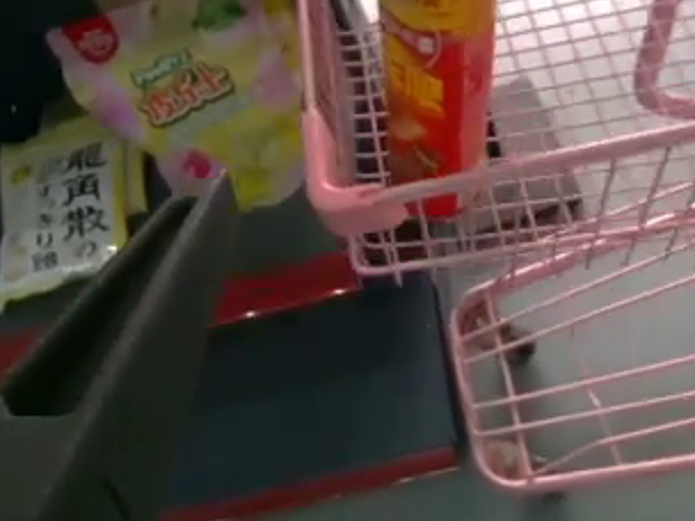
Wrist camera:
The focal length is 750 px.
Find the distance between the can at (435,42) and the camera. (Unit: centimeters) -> 38.8 cm.
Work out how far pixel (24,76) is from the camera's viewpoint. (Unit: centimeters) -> 84.8 cm.
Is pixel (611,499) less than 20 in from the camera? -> No.
